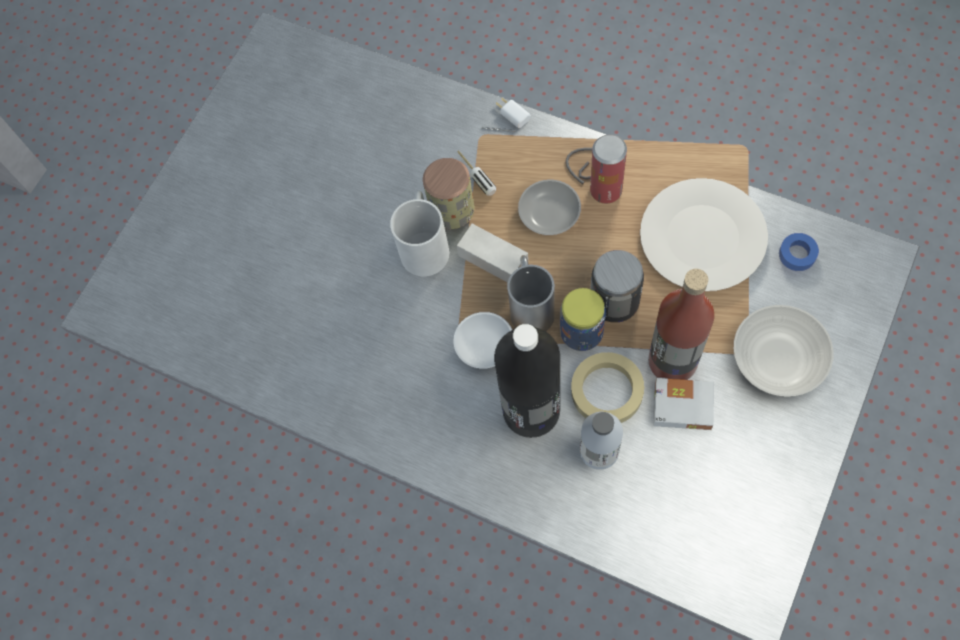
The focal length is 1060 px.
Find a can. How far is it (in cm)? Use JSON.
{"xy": [608, 168], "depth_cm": 163.1}
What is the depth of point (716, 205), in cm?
171.9
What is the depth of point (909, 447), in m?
2.419
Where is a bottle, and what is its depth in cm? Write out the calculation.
Location: (600, 440)
Opposite edges: (581, 439), (620, 442)
Size in pixels = sqrt((620 - 581)^2 + (442 - 439)^2) = 39 px
Actual size: about 5.4 cm
Distance = focal length * actual size / size in pixels = 1060 * 5.4 / 39 = 146.8 cm
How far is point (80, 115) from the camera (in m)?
2.925
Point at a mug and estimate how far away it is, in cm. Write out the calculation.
Location: (417, 230)
Opposite edges: (409, 201), (432, 274)
Size in pixels = sqrt((432 - 409)^2 + (274 - 201)^2) = 77 px
Actual size: about 12.2 cm
Distance = focal length * actual size / size in pixels = 1060 * 12.2 / 77 = 167.9 cm
